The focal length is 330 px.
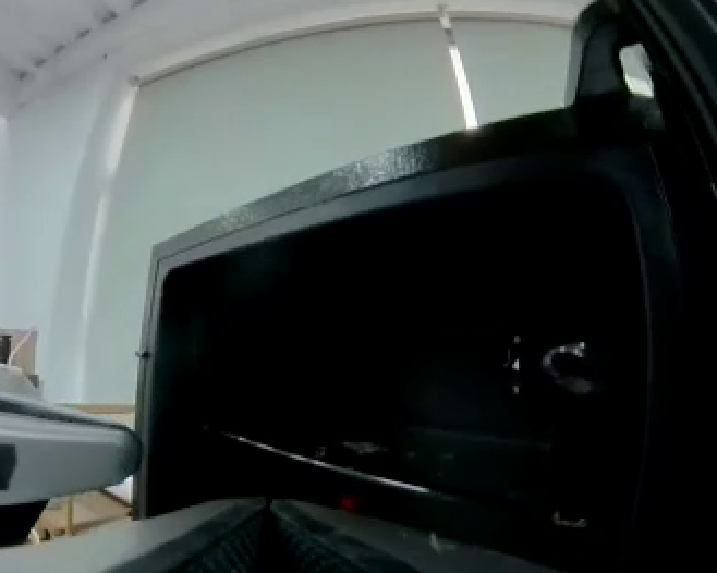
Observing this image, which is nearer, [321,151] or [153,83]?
[321,151]

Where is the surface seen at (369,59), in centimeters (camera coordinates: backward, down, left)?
(-138.6, -100.4, -9.0)

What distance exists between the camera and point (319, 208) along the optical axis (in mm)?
187

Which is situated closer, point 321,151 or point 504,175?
point 504,175

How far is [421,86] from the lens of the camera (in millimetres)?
1329

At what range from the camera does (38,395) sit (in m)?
0.900

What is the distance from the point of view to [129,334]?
3.936 feet

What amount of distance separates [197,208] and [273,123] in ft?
1.625

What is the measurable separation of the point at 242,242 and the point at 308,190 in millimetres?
57

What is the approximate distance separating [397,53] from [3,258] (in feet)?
7.500

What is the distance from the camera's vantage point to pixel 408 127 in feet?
4.218

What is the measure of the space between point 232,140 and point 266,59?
48.9 cm

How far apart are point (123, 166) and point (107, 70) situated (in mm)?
634

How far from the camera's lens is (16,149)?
1385 mm

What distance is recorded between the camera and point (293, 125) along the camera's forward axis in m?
1.340

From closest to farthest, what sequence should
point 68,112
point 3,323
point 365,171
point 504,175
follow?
point 504,175
point 365,171
point 3,323
point 68,112

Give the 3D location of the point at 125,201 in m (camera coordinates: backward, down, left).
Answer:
(-1.362, -0.466, 1.115)

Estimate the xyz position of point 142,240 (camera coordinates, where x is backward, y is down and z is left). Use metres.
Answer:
(-1.298, -0.241, 0.962)

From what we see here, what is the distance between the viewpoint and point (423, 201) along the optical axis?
15.9 cm

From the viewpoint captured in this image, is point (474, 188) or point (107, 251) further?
point (107, 251)

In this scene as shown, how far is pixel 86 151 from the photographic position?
4.146 ft

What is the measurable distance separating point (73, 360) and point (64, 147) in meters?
1.174

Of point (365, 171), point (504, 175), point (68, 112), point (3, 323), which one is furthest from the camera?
point (68, 112)
